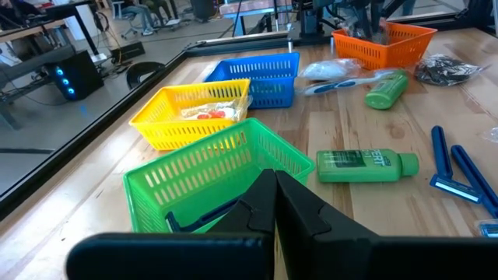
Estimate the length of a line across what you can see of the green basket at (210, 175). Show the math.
Real size ≈ 15.5 cm
Edge pixels: (130, 217), (291, 146)
Apparent size = sqrt((291 - 130)^2 + (217 - 146)^2) = 176 px
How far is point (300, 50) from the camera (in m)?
0.654
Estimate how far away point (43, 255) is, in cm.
26.2
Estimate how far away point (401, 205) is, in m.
0.237
